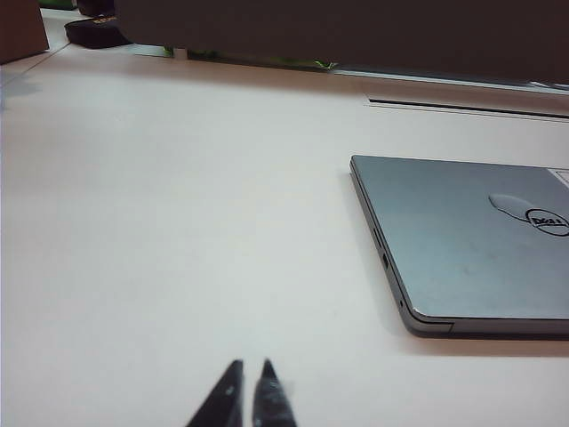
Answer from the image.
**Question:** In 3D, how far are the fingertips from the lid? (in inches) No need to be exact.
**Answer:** 11

